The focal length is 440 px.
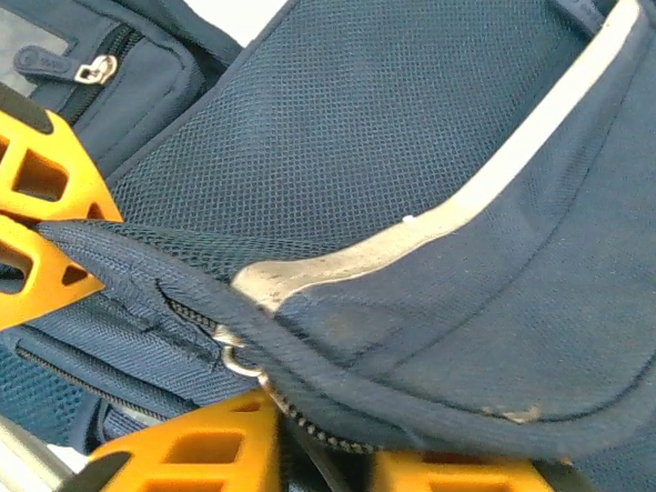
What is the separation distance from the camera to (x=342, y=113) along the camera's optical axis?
0.524 ft

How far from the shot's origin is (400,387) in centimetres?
6.4

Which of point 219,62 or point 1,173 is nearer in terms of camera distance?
point 1,173

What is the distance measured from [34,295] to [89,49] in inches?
5.32

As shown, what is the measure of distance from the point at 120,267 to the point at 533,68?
16.4cm

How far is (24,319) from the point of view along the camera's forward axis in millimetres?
92

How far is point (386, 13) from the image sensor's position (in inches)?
6.72

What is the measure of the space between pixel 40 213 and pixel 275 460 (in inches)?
2.80

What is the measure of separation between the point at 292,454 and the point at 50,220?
0.230 feet

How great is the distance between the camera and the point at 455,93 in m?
0.16

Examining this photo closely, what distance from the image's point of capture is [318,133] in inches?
6.18

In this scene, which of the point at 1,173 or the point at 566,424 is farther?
the point at 1,173

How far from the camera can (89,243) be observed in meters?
0.09

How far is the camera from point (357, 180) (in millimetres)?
151

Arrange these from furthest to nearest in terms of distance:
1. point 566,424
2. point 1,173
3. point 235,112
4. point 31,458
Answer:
point 31,458
point 235,112
point 1,173
point 566,424

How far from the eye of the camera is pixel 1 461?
0.827 ft

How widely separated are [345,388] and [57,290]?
7.4 centimetres

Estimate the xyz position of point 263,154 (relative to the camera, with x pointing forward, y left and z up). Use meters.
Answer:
(0.152, 0.022, 0.032)

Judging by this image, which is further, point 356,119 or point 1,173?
point 356,119

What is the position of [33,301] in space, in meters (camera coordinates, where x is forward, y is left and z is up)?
(0.093, 0.063, -0.012)

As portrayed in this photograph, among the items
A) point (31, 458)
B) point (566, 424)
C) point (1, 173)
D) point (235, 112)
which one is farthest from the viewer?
point (31, 458)

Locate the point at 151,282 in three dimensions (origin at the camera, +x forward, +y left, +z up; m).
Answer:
(0.082, 0.033, -0.007)

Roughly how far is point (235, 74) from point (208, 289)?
0.11 metres
